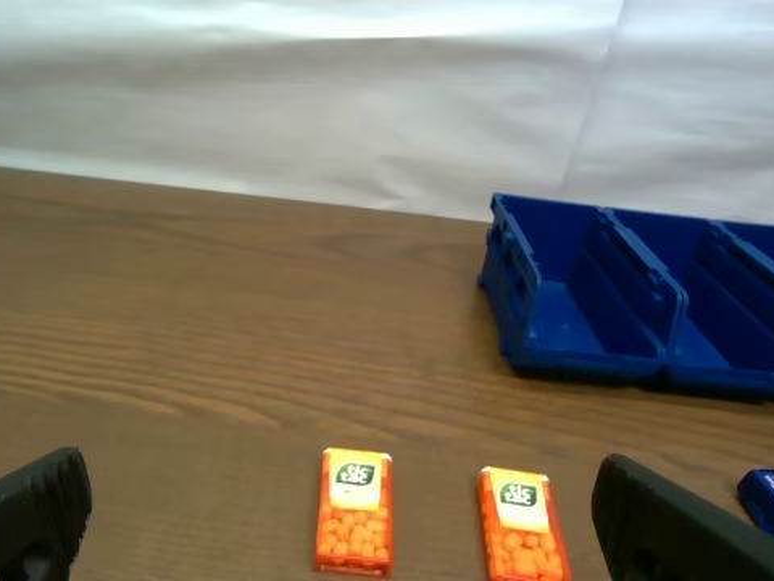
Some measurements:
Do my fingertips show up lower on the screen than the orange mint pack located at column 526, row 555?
No.
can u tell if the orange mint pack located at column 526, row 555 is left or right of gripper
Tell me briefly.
My answer: right.
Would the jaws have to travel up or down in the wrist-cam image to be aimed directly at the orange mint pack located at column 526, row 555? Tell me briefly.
Down, in the camera frame.
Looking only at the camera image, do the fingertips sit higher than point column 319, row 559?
Yes.
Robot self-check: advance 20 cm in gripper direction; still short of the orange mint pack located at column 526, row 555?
no
